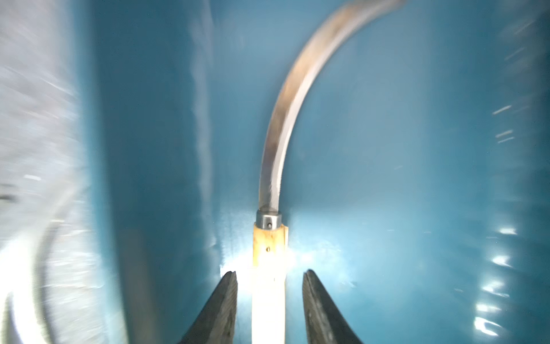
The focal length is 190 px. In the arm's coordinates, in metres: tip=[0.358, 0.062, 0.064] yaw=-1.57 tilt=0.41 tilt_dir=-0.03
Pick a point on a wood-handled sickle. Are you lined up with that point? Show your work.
Wood-handled sickle: at (356, 13)
Going straight down, the gripper lands at: (271, 257)
Gap right in the image ≈ 0.052 m
Gap up in the image ≈ 0.142 m
Image right, in the arm's axes = (cos(yaw), sin(yaw)) = (cos(-1.57), sin(-1.57)) = (0.001, -1.000)
Image up, in the arm's axes = (-sin(yaw), cos(yaw)) = (1.000, 0.001)
Move = gap right × image right + gap up × image up = 0.052 × (0.001, -1.000) + 0.142 × (1.000, 0.001) = (0.142, -0.052) m
Goal = tip + move = (0.358, 0.062) + (0.142, -0.052) = (0.500, 0.010) m
Length of the move = √(0.142² + (-0.052)²) = 0.151 m
Lined up (within 0.02 m)? 0.151 ≥ 0.02, so no
